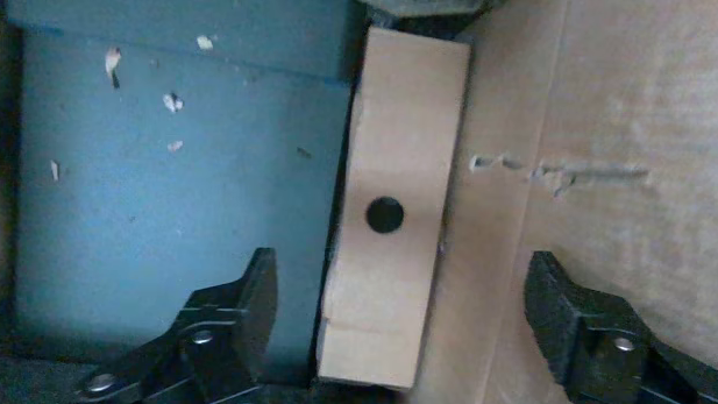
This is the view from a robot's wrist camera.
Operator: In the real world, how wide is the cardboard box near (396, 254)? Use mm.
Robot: Measured across, the cardboard box near (396, 254) comes to 49 millimetres.
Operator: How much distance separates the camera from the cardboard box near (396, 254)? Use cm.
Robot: The cardboard box near (396, 254) sits 24.9 centimetres from the camera.
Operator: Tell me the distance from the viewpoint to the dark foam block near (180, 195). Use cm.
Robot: The distance from the camera to the dark foam block near (180, 195) is 27.8 centimetres.
